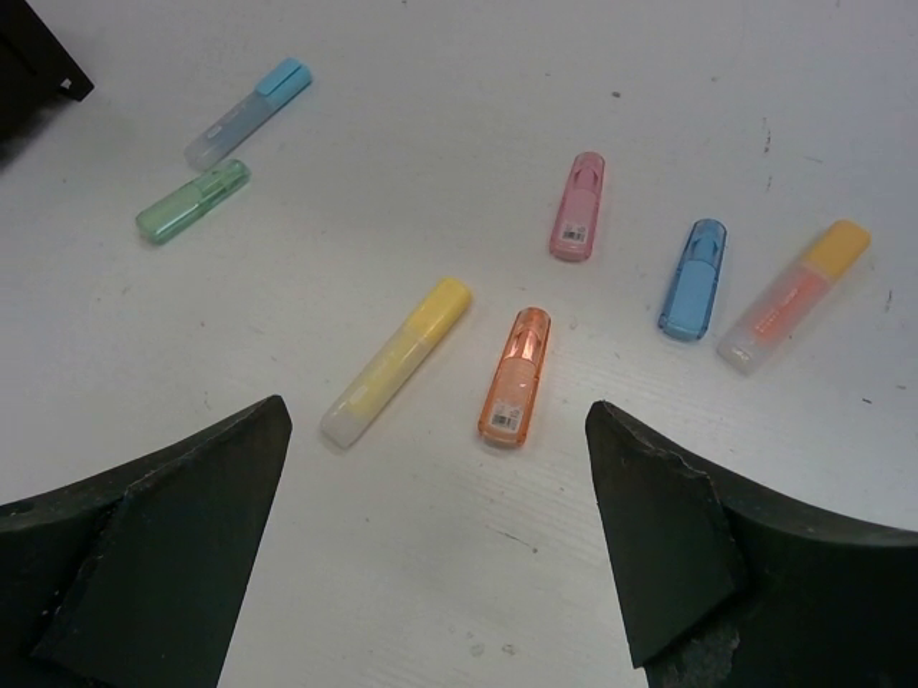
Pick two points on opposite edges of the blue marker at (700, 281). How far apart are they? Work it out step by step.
Physical size: about 2.4 cm
Edges: (676, 273), (715, 286)
Size in pixels = sqrt((715 - 676)^2 + (286 - 273)^2) = 41 px
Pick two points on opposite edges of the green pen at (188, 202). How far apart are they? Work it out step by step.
Physical size: about 8.5 cm
Edges: (141, 235), (244, 166)
Size in pixels = sqrt((244 - 141)^2 + (235 - 166)^2) = 124 px
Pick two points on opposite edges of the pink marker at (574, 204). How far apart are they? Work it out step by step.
Physical size: about 2.3 cm
Edges: (562, 202), (597, 209)
Size in pixels = sqrt((597 - 562)^2 + (209 - 202)^2) = 36 px
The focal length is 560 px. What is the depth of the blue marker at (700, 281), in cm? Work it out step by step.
Distance from the camera = focal length * physical size / size in pixels = 560 * 2.4 / 41 = 32.8 cm
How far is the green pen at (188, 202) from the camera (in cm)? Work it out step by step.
Distance from the camera = focal length * physical size / size in pixels = 560 * 8.5 / 124 = 38.4 cm
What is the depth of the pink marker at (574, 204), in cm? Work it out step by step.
Distance from the camera = focal length * physical size / size in pixels = 560 * 2.3 / 36 = 35.8 cm
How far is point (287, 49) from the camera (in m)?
0.467
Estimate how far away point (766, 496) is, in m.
0.087
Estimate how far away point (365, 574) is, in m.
0.292
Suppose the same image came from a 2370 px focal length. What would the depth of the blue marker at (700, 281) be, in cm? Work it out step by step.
Distance from the camera = focal length * physical size / size in pixels = 2370 * 2.4 / 41 = 138.7 cm
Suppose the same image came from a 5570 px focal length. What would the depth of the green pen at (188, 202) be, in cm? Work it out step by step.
Distance from the camera = focal length * physical size / size in pixels = 5570 * 8.5 / 124 = 381.8 cm
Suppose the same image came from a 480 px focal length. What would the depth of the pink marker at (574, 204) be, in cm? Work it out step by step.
Distance from the camera = focal length * physical size / size in pixels = 480 * 2.3 / 36 = 30.7 cm
